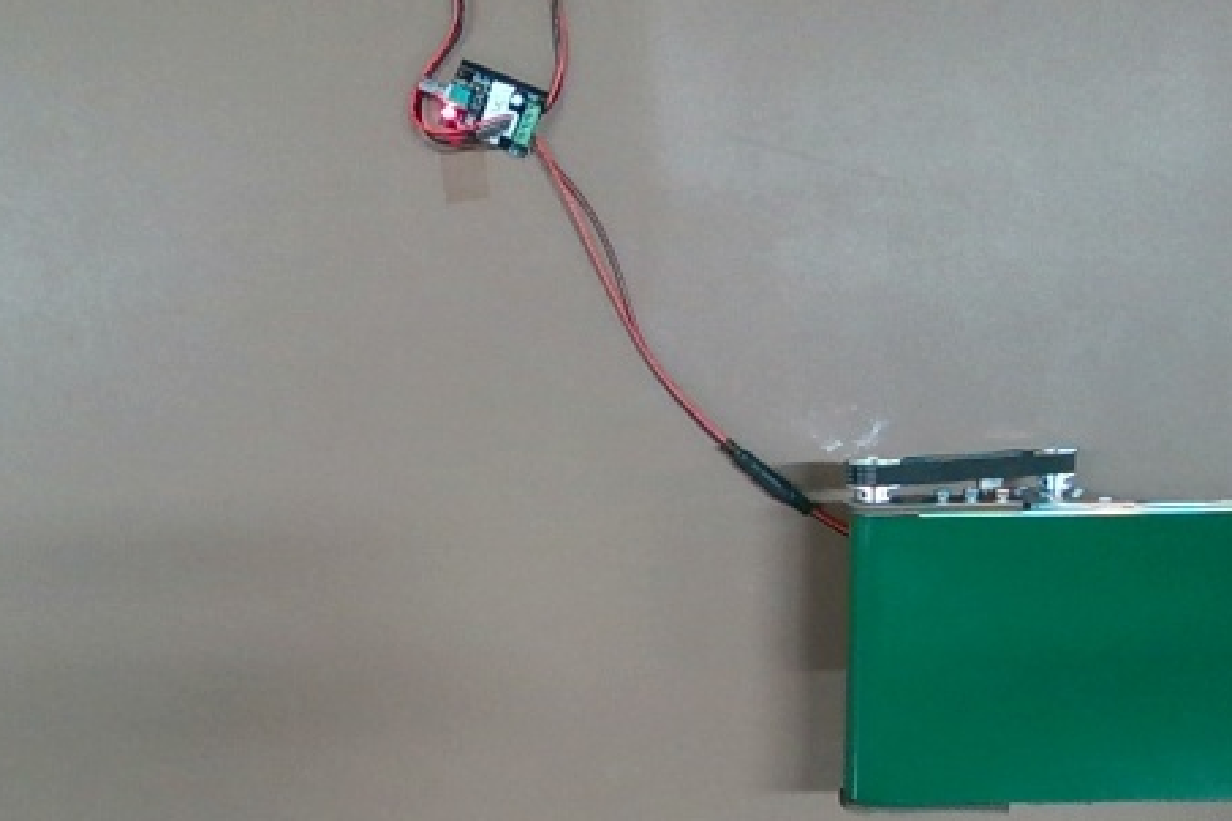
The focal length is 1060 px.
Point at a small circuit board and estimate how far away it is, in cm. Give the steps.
Position in the image: (488, 101)
Edges: (439, 87), (537, 126)
Apparent size = sqrt((537 - 439)^2 + (126 - 87)^2) = 105 px
Actual size: about 5.4 cm
Depth = focal length * actual size / apparent size = 1060 * 5.4 / 105 = 54.5 cm
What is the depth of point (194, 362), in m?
0.580
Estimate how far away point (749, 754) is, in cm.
60.2
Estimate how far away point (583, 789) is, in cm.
60.9
